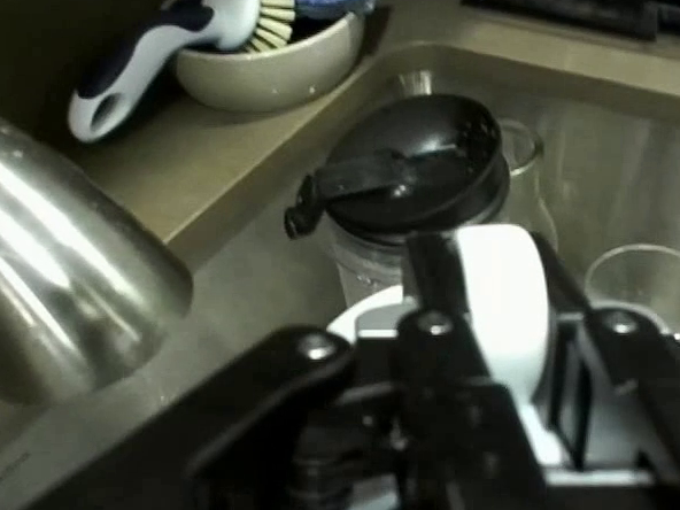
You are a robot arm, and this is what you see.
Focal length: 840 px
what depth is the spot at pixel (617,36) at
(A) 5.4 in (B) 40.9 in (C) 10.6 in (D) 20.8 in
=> D
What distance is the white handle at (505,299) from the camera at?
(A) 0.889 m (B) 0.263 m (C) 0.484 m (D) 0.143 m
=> D
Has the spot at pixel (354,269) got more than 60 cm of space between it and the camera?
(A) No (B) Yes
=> A
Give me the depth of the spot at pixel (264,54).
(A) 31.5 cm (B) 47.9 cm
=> B
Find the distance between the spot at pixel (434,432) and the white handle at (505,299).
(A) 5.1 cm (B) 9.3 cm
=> A
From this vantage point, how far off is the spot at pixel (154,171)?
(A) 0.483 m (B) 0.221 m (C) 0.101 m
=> A
